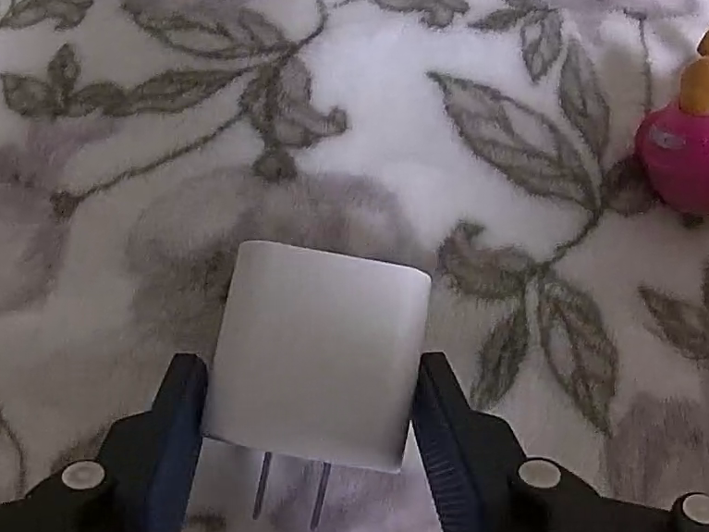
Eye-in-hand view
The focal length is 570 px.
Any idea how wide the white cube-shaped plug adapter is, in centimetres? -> 4.0
